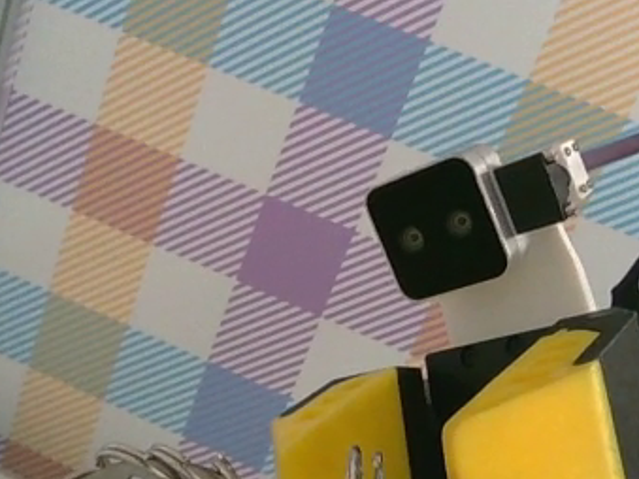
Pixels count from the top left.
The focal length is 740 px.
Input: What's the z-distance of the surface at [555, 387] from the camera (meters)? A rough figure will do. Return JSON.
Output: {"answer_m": 0.15}
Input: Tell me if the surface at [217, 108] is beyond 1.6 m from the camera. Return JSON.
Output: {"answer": false}
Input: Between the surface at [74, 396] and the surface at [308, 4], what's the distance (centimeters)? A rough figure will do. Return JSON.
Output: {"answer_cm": 45}
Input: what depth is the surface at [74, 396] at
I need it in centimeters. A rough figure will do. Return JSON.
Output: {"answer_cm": 76}
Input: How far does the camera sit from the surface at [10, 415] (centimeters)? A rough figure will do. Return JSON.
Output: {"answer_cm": 78}
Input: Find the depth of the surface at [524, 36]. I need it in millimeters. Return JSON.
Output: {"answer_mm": 604}
